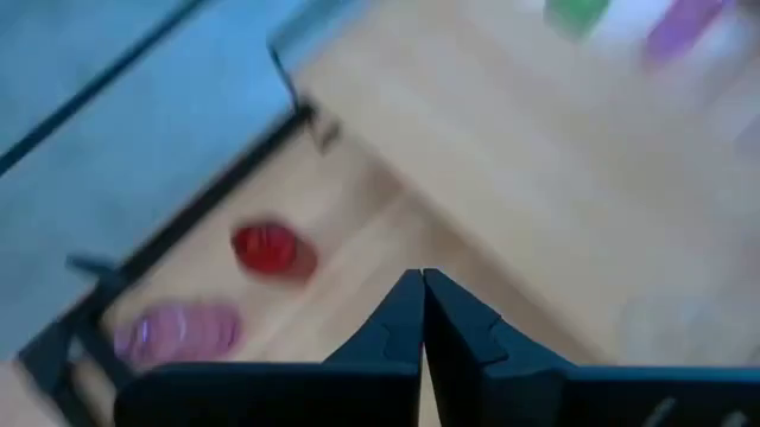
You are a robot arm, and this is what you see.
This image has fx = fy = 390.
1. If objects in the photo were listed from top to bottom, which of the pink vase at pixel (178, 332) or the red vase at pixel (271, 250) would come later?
the pink vase
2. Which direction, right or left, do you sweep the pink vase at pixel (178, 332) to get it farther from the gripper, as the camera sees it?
left
